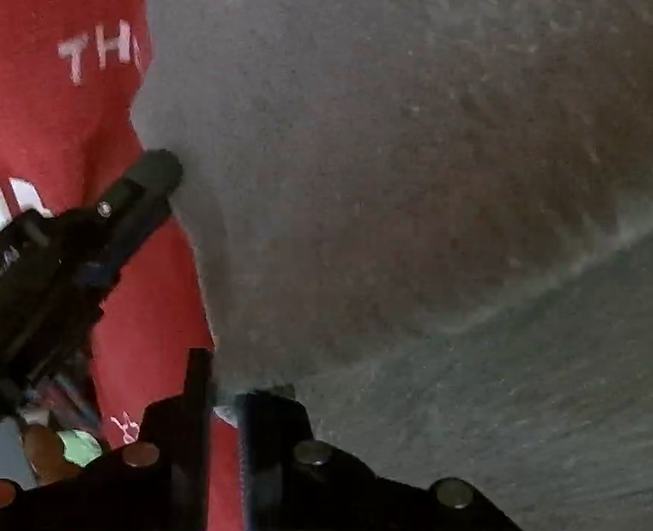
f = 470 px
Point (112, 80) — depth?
about 26.3 cm
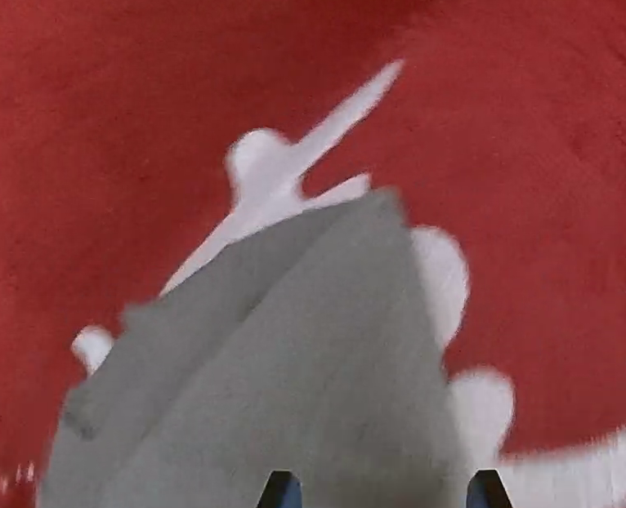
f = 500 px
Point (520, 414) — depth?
about 13.9 cm
